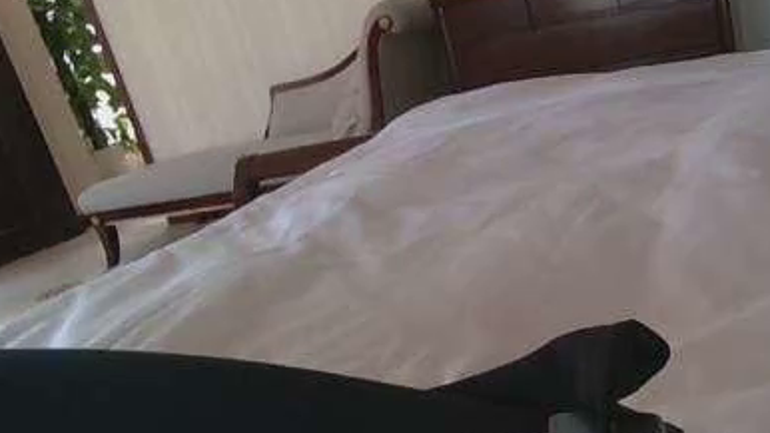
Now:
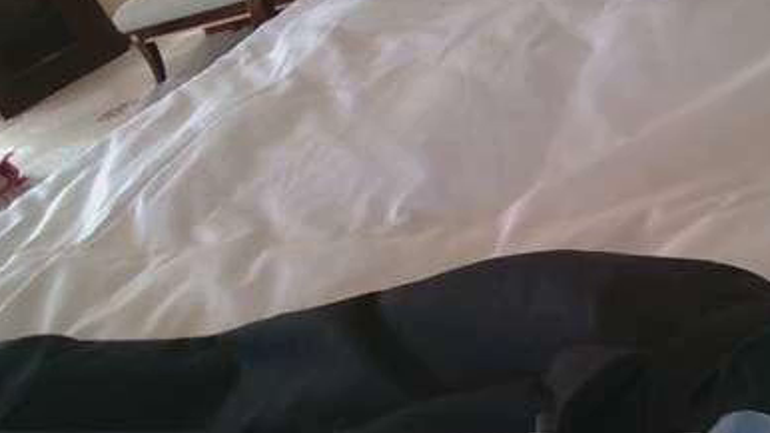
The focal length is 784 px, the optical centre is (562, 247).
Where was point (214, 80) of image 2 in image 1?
[205, 243]
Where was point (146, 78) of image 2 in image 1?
[99, 260]
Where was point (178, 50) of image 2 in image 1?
[138, 236]
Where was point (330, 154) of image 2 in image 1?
[358, 316]
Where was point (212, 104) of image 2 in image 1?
[206, 263]
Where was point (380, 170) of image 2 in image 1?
[425, 334]
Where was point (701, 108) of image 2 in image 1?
out of view
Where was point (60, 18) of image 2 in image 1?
[21, 197]
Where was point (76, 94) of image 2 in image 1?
[18, 272]
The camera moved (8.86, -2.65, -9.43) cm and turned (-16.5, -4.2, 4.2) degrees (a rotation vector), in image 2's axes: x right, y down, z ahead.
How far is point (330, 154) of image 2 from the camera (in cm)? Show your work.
In image 1: (358, 316)
Lens distortion: small
Corrected for the turn = (358, 316) rotated by (16.5, 4.2, -4.2) degrees = (414, 102)
Shift in x = 414 - 330 = 84 px
Pixels from centre = 414 - 562 = -148 px
Depth = (focal length · move right - pixels from centre · move ahead) / shift = (784 · 8.86 - (-148) · (-9.43)) / 84 = (6946.24 - 1395.64) / 84 = 5550.6 / 84 = 66.1 cm
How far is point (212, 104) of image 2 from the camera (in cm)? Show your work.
In image 1: (206, 263)
Lens distortion: small
Corrected for the turn = (206, 263) rotated by (16.5, 4.2, -4.2) degrees = (257, 60)
Shift in x = 257 - 212 = 45 px
Pixels from centre = 257 - 562 = -305 px
Depth = (focal length · move right - pixels from centre · move ahead) / shift = (784 · 8.86 - (-305) · (-9.43)) / 45 = (6946.24 - 2876.15) / 45 = 4070.09 / 45 = 90.4 cm
